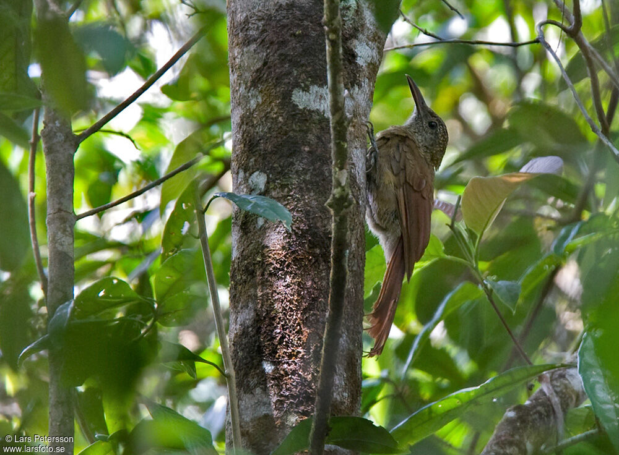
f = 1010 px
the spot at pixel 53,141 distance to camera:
78.7 centimetres
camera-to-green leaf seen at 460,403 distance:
86.8 centimetres
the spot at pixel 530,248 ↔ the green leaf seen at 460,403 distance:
25.1 centimetres
